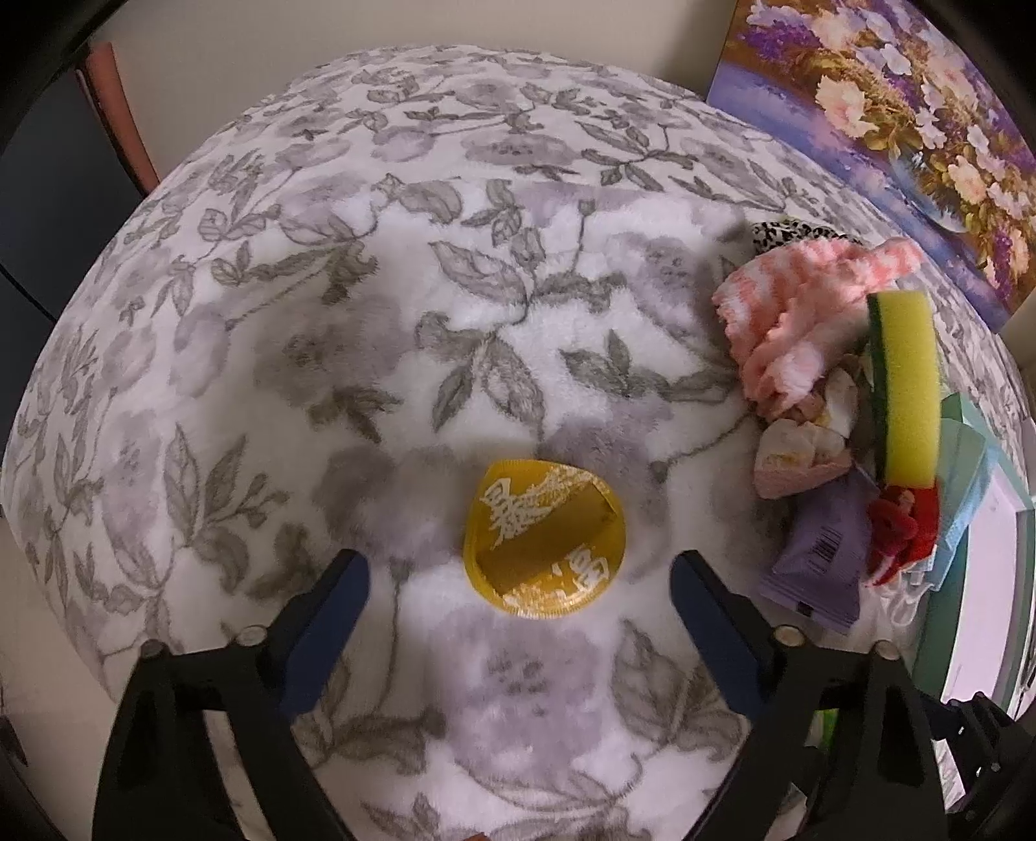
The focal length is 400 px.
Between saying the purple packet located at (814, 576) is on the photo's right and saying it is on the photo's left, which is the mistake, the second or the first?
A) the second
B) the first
A
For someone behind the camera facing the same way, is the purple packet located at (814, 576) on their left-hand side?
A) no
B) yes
A
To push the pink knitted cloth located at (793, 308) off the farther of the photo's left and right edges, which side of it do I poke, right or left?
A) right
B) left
A
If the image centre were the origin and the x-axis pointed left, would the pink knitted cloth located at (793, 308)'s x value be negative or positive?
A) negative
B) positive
A
